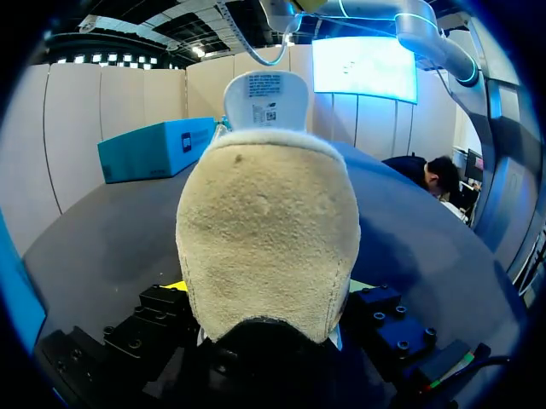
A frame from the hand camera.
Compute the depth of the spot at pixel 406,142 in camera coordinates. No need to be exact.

170 centimetres

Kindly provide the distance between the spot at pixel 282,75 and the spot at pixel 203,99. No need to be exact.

272 centimetres

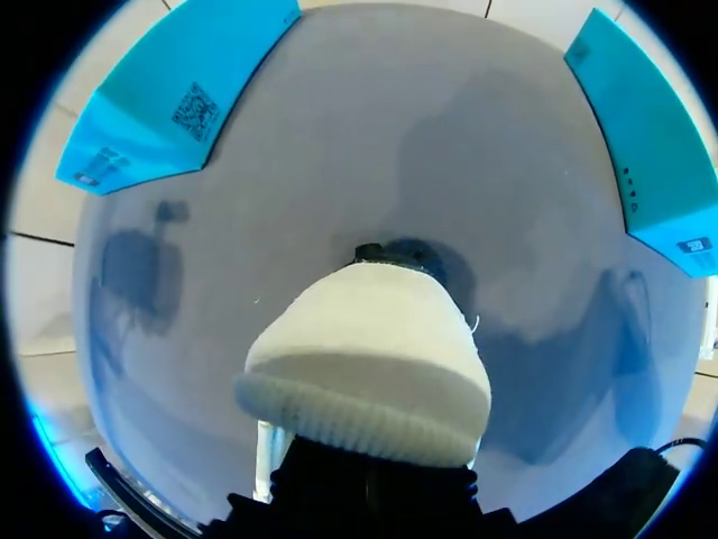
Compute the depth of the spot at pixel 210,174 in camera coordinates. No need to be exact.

16 centimetres

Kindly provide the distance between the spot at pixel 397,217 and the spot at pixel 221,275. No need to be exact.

13 centimetres

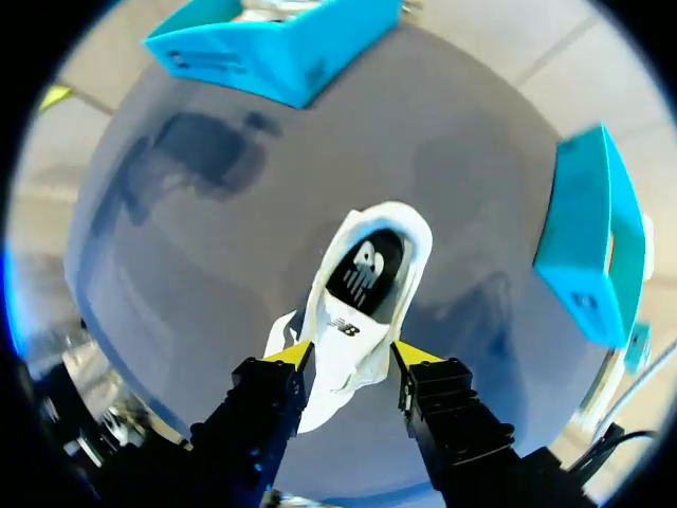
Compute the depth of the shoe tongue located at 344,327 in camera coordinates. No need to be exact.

15 centimetres

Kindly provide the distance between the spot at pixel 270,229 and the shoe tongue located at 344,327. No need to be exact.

16 centimetres

